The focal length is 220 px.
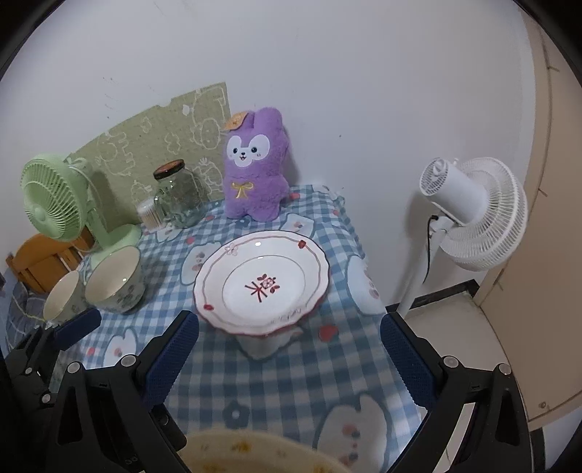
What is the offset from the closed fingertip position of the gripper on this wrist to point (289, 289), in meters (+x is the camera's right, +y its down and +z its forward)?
(0.000, 0.014, 0.156)

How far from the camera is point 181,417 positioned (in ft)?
0.558

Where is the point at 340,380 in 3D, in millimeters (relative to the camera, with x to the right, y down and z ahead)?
(51, 129, 192)

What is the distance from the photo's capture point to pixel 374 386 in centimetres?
17.9

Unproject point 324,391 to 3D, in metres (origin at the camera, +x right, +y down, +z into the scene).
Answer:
(0.034, 0.138, 0.185)

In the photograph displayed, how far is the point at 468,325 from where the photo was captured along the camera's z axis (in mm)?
827

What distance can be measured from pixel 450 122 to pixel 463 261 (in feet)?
1.229

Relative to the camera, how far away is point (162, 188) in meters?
0.388

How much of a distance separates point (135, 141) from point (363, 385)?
61.7cm

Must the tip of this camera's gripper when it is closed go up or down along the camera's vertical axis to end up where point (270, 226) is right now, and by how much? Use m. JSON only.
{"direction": "up", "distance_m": 0.078}

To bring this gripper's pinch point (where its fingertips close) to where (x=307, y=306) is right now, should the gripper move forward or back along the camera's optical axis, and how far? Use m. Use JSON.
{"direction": "forward", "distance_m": 0.103}

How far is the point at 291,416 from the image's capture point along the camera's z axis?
17.0 cm

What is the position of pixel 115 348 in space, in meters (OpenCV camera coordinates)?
(-0.264, 0.150, 0.238)

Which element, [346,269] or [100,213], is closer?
[346,269]

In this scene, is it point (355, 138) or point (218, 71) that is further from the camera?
point (355, 138)

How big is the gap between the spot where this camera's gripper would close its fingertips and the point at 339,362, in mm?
121

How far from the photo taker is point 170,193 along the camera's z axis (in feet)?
1.301

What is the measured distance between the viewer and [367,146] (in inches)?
18.45

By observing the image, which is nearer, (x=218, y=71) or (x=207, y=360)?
(x=207, y=360)

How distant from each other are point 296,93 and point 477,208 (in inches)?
18.01

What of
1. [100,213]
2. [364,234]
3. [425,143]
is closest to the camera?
[100,213]

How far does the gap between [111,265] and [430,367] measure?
0.438 meters

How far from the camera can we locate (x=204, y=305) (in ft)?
0.829

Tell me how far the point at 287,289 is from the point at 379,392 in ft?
0.555

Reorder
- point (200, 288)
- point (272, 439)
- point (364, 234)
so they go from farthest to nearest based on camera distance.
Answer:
point (364, 234), point (200, 288), point (272, 439)

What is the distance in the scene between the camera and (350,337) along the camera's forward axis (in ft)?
0.743

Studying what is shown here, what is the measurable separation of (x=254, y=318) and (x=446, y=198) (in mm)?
416
